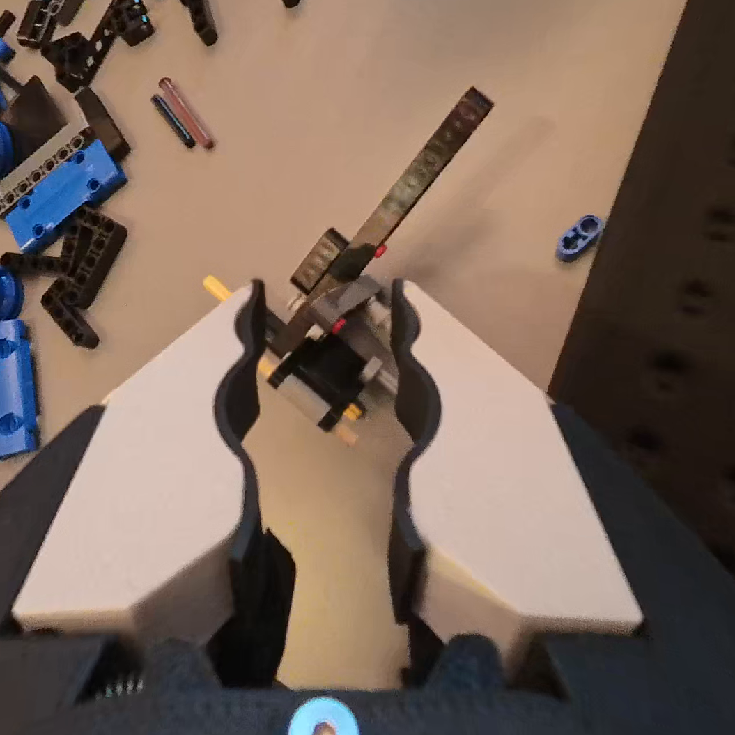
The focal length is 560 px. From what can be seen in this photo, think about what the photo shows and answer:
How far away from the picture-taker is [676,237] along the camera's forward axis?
0.16 meters

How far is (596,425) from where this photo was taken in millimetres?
160

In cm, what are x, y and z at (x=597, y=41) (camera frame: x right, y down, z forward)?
(7.8, -11.2, 19.4)

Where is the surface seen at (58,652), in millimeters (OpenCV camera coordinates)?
(-33, 30, 58)

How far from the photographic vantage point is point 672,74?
0.18 meters

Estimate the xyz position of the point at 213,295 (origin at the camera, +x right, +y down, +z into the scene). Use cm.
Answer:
(-6.1, -2.9, 21.5)

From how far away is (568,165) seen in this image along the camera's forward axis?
0.625 ft

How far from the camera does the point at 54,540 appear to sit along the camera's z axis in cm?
6.9

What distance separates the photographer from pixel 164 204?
226 millimetres

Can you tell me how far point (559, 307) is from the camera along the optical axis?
18.5 centimetres

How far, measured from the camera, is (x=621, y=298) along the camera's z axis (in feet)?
0.54

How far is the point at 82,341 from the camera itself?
21.5 cm
